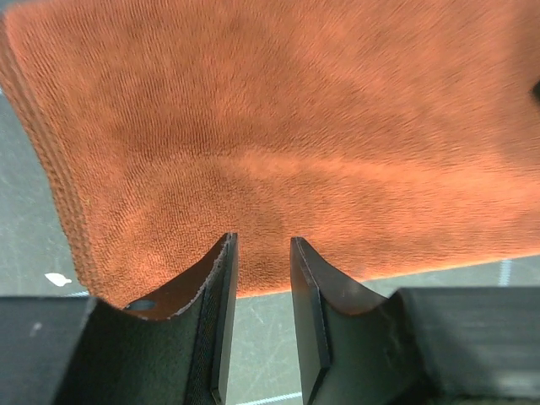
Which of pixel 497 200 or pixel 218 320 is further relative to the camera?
pixel 497 200

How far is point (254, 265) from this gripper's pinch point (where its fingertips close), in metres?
0.026

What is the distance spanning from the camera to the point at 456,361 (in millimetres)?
30

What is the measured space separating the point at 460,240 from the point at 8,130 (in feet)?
0.752

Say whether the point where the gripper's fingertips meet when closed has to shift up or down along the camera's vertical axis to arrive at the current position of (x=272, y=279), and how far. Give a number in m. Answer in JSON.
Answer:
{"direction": "down", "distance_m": 0.022}

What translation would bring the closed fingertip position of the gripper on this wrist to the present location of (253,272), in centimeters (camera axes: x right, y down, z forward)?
(-0.6, 1.7, 2.3)

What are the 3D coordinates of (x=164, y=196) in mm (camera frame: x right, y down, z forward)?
(-50, -4, 154)

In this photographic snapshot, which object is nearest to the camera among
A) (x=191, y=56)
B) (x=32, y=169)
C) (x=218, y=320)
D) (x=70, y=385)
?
(x=70, y=385)

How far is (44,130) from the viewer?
13.4cm

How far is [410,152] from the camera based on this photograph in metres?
0.157

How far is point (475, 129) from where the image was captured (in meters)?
0.156

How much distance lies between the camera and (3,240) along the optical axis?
0.167 meters

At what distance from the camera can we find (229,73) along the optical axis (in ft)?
0.450

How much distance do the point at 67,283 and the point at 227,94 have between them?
0.441 feet

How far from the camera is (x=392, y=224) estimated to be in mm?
171

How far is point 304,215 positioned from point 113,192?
9.0 centimetres

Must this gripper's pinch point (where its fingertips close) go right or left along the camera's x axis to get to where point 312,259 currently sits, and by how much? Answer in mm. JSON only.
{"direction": "right", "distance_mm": 17}

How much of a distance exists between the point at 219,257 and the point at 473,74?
13.7 cm

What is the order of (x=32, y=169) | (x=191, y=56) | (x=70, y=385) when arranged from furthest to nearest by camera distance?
1. (x=32, y=169)
2. (x=191, y=56)
3. (x=70, y=385)

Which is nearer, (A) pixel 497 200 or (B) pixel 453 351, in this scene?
(B) pixel 453 351

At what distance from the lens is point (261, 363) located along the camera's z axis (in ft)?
0.697

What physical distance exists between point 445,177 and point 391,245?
0.143 feet

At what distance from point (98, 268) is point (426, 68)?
17.8 cm

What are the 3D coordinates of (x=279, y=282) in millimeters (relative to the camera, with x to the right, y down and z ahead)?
(5, 41, 176)

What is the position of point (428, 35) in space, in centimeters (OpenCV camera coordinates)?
(6.7, -7.2, 14.0)

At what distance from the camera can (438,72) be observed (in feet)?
0.477
